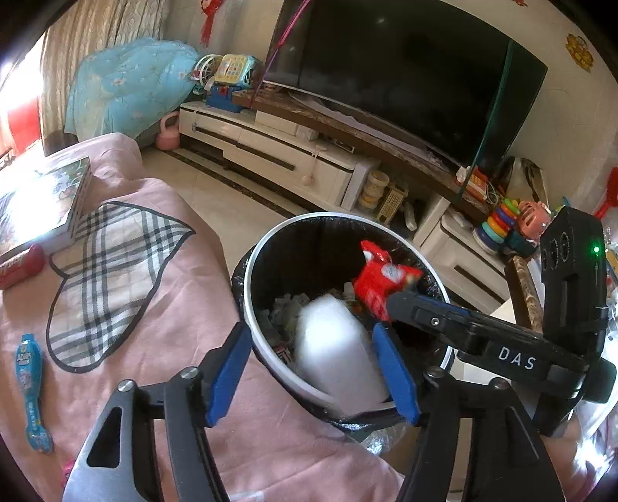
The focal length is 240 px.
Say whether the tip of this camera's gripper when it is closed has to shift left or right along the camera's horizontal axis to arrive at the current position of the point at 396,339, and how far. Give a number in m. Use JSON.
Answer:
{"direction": "right", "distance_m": 0.038}

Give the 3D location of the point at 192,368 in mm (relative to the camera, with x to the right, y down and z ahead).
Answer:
(-46, 40, 78)

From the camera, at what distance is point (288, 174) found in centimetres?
101.1

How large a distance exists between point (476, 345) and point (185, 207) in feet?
0.993

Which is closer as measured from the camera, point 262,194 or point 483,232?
point 483,232

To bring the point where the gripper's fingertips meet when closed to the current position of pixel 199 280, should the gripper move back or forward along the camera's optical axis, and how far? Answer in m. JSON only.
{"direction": "forward", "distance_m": 0.052}

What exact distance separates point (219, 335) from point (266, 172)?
1037mm

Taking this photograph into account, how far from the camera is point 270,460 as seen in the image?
0.115m

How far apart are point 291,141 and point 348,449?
1040 mm

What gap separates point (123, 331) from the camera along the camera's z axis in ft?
0.457

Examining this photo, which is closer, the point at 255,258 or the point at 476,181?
the point at 255,258

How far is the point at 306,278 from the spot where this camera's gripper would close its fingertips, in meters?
0.173

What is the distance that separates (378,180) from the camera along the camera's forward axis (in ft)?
2.954

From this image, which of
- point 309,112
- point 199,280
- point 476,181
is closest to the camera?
point 199,280

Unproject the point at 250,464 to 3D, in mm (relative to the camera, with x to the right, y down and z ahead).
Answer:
(-40, 130, 111)

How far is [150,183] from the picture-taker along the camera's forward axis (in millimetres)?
270

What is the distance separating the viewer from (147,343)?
0.466 ft

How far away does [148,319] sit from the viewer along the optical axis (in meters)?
0.153

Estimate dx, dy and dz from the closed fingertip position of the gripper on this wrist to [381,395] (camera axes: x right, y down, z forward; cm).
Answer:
(4.6, 5.2, 0.8)

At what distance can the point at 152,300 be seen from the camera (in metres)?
0.163

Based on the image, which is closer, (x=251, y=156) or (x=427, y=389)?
(x=427, y=389)

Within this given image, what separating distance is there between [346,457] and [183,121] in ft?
5.267

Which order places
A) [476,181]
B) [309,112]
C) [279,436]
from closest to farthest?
[279,436]
[476,181]
[309,112]

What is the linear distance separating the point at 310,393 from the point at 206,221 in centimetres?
94.7

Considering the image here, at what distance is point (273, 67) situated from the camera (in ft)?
3.033

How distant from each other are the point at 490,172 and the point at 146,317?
1173 mm

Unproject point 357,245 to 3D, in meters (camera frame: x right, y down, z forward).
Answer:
(0.053, -0.024, 0.281)
